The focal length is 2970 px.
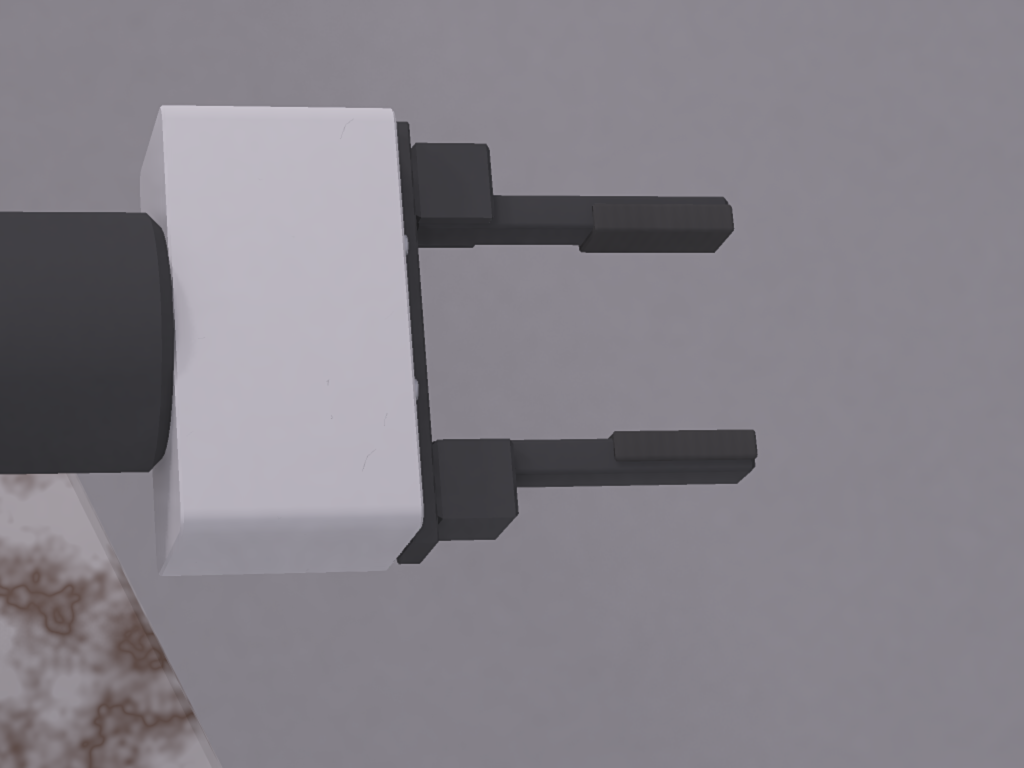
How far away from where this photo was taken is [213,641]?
62.95 inches

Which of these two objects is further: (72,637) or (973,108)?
(973,108)

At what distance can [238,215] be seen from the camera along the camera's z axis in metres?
0.656

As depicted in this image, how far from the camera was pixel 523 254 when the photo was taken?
1660 millimetres

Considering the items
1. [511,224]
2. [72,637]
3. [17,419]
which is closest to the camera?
[17,419]

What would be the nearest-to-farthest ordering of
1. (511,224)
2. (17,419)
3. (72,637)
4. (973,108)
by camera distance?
(17,419) → (511,224) → (72,637) → (973,108)

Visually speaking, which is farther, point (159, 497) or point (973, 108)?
point (973, 108)

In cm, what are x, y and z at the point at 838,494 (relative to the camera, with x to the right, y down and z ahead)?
(17.8, 6.0, 161.9)

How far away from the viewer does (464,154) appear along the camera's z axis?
687 mm

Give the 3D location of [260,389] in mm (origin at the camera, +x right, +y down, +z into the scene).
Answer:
(-55, 1, 646)

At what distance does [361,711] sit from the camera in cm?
158.7

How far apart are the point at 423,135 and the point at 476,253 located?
3.03 inches

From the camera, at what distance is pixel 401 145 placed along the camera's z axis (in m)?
0.685

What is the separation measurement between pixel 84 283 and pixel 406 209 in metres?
0.082

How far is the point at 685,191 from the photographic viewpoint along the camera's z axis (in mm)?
1669

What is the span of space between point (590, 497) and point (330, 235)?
0.968 meters

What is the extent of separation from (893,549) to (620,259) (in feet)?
0.727

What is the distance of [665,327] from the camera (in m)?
1.647

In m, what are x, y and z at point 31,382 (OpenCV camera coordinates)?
(-0.103, 0.000, 0.634)

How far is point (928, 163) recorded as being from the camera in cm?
167.3

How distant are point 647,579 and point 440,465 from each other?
0.951 metres

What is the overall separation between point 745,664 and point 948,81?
35.8 centimetres
